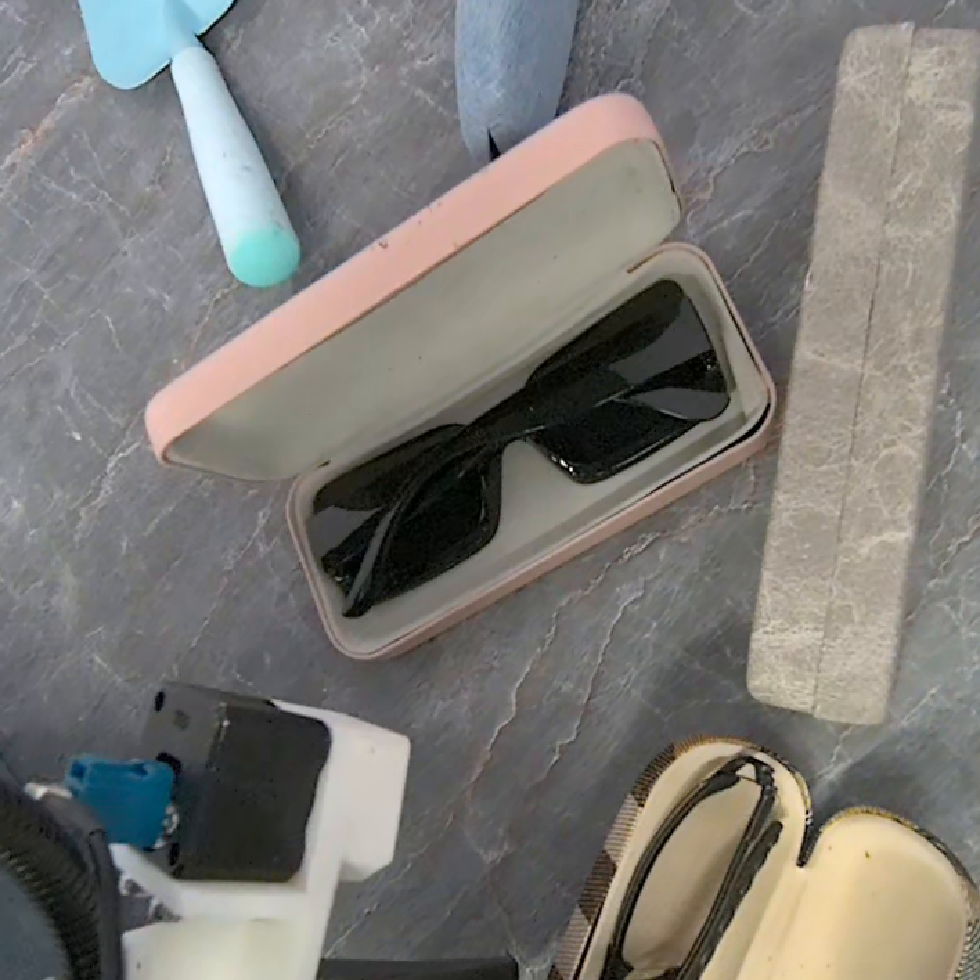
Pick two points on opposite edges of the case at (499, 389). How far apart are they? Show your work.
Actual span ≈ 16.5 cm
Opposite edges: (291, 530), (702, 254)
Apparent span = sqrt((702 - 291)^2 + (530 - 254)^2) = 495 px
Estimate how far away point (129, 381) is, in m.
0.370
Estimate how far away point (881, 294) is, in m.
0.222
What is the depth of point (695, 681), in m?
0.293
